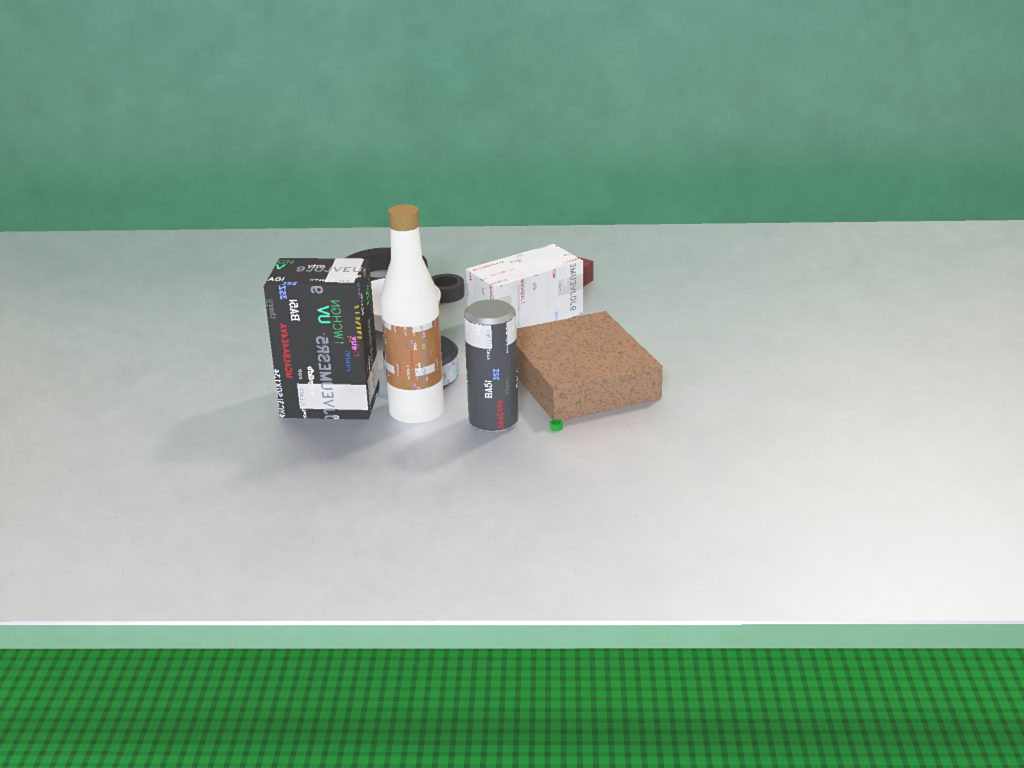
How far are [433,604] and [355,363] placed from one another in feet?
1.111

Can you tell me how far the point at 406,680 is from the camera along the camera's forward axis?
7.585 ft

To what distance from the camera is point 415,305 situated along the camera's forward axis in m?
1.381

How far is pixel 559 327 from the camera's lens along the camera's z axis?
1544mm

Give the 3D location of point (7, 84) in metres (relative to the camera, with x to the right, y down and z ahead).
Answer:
(-0.746, -0.443, 2.004)

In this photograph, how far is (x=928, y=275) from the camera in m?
1.741

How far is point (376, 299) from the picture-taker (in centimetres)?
167.5

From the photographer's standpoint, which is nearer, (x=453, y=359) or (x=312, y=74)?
(x=453, y=359)

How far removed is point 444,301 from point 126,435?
44.7 centimetres

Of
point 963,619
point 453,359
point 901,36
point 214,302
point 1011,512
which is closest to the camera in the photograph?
point 963,619

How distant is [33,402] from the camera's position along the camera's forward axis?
150.6 cm

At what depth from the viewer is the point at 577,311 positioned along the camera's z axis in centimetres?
166.1

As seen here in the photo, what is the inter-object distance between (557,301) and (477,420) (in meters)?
0.272

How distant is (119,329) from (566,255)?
1.818 ft

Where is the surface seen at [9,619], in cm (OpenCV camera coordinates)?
(-43.5, 20.4, 117.3)

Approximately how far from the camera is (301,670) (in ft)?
7.679

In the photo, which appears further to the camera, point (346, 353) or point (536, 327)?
point (536, 327)
